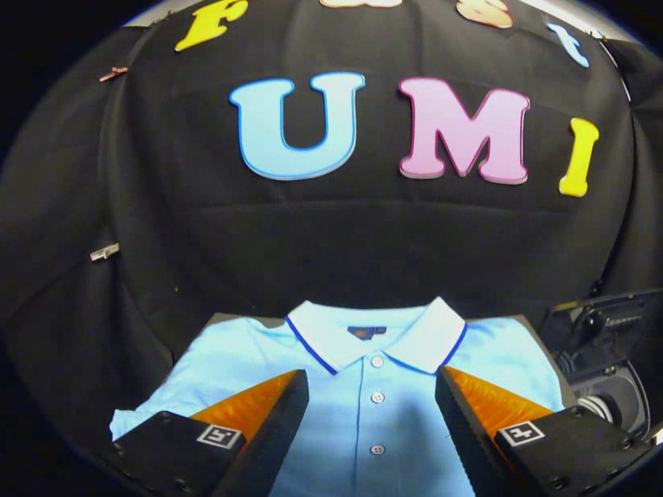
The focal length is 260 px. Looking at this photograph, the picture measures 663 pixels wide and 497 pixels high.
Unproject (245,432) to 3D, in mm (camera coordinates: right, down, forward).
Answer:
(-39, 80, 71)

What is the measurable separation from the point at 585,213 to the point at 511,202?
13.47 inches

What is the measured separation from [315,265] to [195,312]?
473 millimetres

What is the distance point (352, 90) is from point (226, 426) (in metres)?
0.642

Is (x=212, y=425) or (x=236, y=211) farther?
(x=236, y=211)

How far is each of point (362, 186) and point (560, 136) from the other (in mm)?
616

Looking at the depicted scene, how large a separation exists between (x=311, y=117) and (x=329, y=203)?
0.798 ft

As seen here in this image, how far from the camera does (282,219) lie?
632mm

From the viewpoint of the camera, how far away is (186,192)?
590 millimetres

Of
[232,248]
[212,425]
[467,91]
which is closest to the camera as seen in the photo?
[212,425]

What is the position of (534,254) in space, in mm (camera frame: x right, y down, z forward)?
(628, 16, 634)

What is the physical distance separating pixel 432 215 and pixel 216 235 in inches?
22.44

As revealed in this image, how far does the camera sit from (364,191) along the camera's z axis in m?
0.604

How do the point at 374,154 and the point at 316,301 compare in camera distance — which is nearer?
the point at 374,154

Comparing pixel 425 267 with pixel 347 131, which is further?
pixel 425 267

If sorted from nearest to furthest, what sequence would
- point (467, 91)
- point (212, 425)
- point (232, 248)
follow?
point (212, 425), point (467, 91), point (232, 248)

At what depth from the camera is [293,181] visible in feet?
1.940

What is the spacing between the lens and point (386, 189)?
0.600 m

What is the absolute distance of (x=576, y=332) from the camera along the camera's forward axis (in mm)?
219

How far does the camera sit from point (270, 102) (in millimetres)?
492

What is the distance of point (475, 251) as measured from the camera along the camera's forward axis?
656 millimetres

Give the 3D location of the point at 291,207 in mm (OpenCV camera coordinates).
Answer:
(-98, -112, 620)

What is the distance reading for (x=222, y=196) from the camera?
60.0cm
